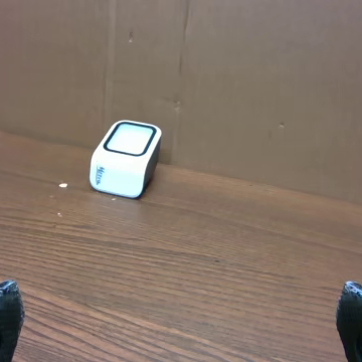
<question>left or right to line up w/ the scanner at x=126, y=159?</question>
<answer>left</answer>
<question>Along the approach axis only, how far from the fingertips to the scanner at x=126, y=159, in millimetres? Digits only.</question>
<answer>401</answer>
